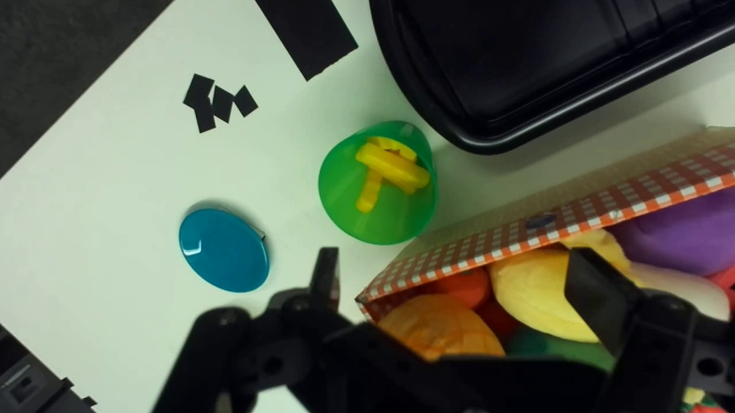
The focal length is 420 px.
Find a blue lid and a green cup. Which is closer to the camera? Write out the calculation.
Blue lid: pixel (223, 248), depth ≈ 42.3 cm
Green cup: pixel (397, 219), depth ≈ 30.7 cm
Compare the depths: 30.7 < 42.3
Closer to the camera: green cup
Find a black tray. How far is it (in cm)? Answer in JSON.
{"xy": [506, 66], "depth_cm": 28.6}
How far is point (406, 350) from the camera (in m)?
0.091
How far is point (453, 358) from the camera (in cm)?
10.0
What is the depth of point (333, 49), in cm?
30.9
